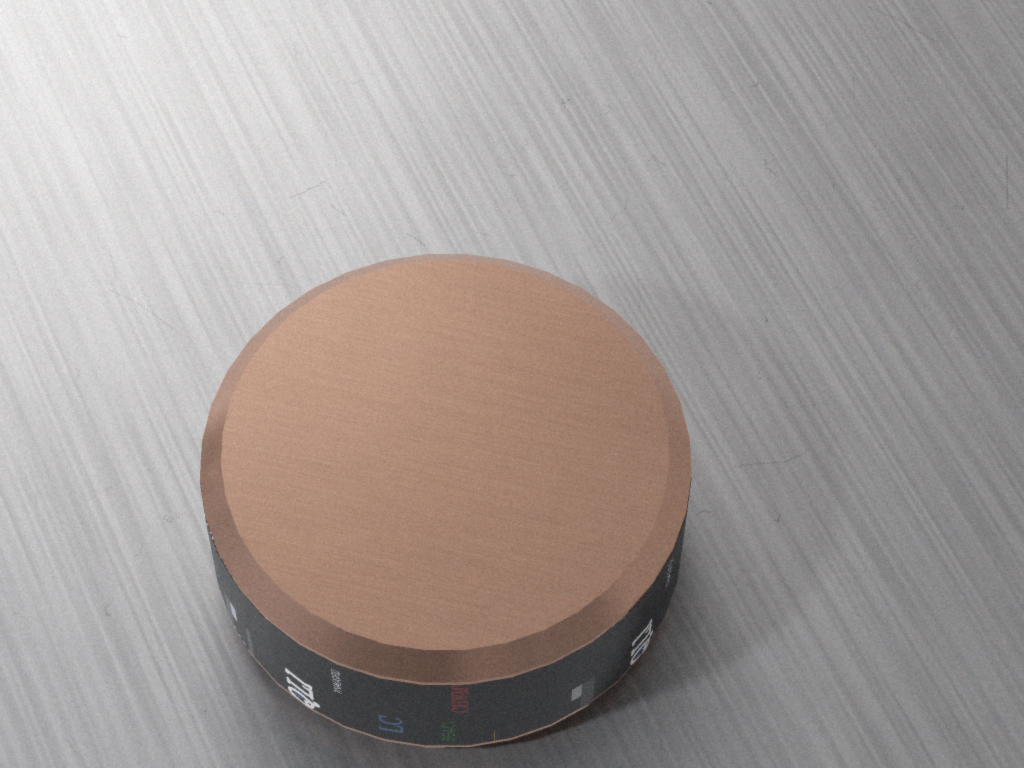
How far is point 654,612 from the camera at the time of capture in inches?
18.25

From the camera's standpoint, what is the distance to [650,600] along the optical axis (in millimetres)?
455

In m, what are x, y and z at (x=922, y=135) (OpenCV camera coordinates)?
(0.082, -0.050, 0.536)

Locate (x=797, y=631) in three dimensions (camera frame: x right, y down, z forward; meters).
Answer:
(0.051, 0.044, 0.479)

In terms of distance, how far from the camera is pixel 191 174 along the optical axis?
0.53m

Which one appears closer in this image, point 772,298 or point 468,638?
point 468,638

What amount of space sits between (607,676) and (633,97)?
134mm

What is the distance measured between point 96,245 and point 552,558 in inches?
5.03

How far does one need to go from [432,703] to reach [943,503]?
108 mm

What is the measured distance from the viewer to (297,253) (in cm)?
52.0

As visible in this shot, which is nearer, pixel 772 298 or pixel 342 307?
pixel 342 307

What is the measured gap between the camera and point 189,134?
53.5 centimetres

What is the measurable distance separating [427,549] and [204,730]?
5.6cm

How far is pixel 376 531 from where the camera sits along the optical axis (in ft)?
1.48

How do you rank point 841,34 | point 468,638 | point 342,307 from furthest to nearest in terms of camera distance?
point 841,34 > point 342,307 > point 468,638

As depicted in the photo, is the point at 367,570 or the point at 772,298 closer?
the point at 367,570

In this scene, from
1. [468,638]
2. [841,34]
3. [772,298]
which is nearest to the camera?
[468,638]

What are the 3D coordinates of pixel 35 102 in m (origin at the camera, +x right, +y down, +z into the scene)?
(-0.096, -0.057, 0.539)

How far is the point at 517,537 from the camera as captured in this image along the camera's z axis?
449mm

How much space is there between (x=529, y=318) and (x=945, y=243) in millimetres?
98

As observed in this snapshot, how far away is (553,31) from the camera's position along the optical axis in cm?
54.9

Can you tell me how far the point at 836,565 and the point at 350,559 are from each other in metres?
0.10

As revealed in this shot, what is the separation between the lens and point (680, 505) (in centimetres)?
45.6
